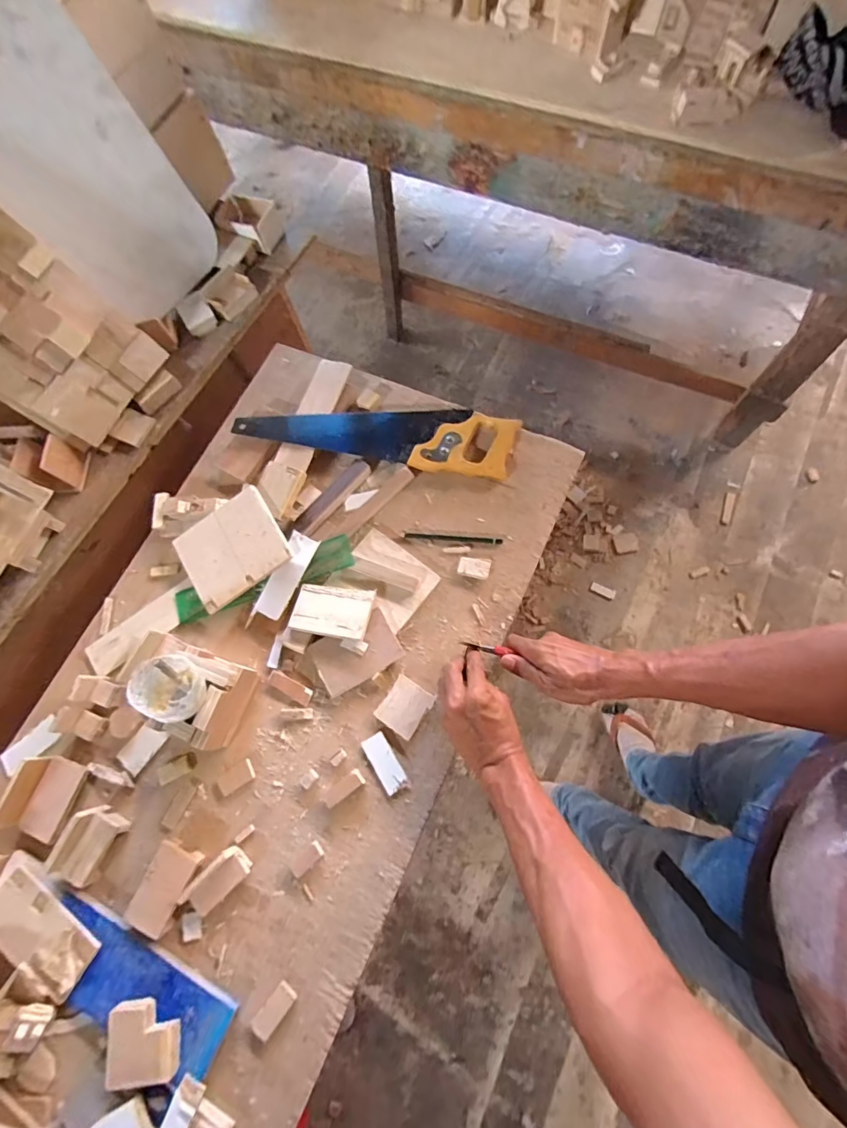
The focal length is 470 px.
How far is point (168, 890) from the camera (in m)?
0.514
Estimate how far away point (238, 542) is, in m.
0.629
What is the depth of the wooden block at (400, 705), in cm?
58.4
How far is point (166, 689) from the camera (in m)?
0.479
